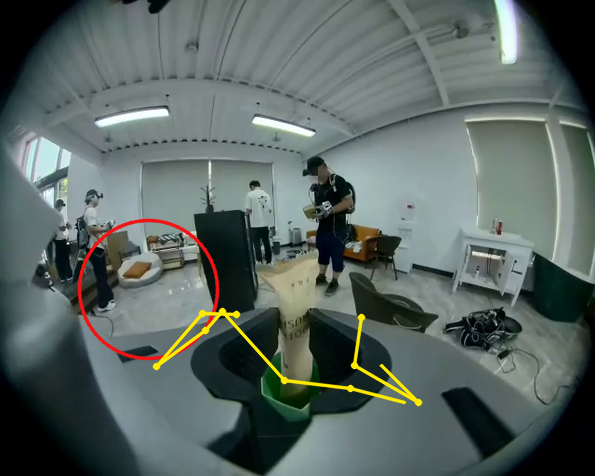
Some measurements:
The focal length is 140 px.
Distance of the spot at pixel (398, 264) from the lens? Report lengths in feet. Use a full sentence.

Relative to the camera, the spot at pixel (398, 264) sits at a depth of 6.9 feet.

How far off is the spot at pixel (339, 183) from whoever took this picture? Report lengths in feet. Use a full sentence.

The distance between the lens and the spot at pixel (339, 183) is 4.5 feet.

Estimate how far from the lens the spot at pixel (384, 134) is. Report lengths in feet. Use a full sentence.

From the viewpoint of this photo, the spot at pixel (384, 134) is 7.0 feet away.

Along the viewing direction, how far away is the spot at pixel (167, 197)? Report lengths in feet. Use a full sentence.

The distance between the camera and the spot at pixel (167, 197) comes out to 8.7 feet.

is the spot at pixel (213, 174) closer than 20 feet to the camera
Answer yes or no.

yes

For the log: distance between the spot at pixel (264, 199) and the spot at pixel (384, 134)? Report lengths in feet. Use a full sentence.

The vector from the spot at pixel (264, 199) to the spot at pixel (384, 134) has a length of 8.8 feet.

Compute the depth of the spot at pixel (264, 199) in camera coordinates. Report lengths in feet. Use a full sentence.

In this image, the depth of the spot at pixel (264, 199) is roughly 7.7 feet.

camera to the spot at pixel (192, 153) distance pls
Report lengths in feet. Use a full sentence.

Seen from the camera, the spot at pixel (192, 153) lies at a depth of 8.7 feet.

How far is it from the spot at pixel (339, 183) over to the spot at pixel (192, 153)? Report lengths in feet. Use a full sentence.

Going straight from the spot at pixel (339, 183) to the spot at pixel (192, 153) covers 11.4 feet.

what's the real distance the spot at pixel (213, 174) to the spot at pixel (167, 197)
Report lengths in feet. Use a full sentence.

The distance from the spot at pixel (213, 174) to the spot at pixel (167, 197) is 4.2 feet.

